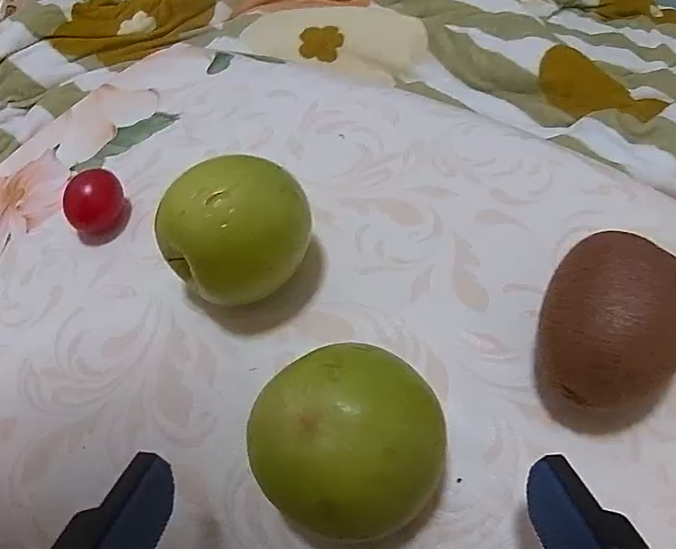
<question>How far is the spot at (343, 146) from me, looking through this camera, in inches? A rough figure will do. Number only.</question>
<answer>9</answer>
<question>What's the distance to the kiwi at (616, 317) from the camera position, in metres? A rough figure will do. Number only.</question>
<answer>0.12</answer>
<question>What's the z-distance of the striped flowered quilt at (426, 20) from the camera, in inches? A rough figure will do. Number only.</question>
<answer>24</answer>
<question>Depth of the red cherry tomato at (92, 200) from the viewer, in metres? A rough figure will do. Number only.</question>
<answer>0.21</answer>
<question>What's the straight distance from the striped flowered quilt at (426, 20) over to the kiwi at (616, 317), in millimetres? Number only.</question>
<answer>611</answer>
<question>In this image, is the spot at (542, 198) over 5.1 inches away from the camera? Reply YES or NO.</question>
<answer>YES</answer>
